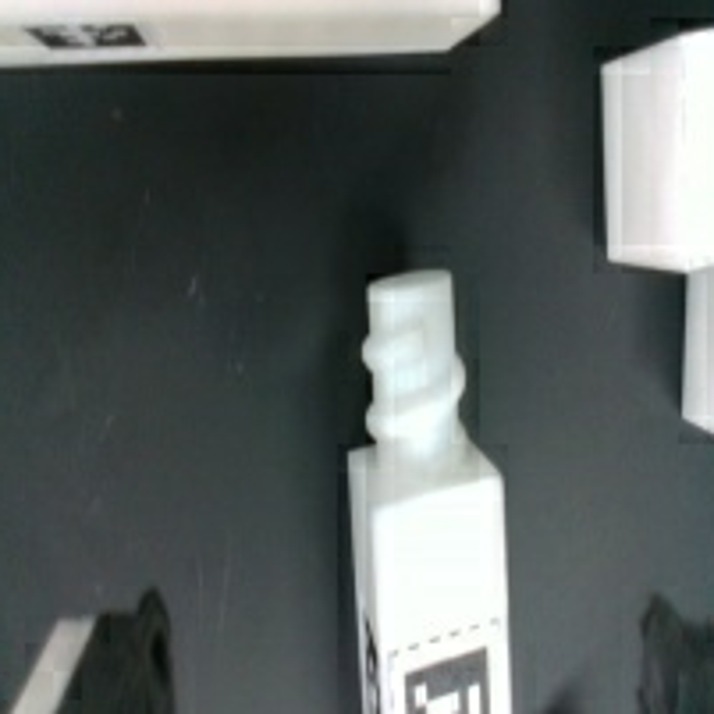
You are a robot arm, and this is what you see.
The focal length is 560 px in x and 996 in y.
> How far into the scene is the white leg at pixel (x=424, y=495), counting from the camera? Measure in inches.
4.8
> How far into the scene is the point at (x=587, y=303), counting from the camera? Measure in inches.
6.3
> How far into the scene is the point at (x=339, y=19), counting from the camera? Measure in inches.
4.5
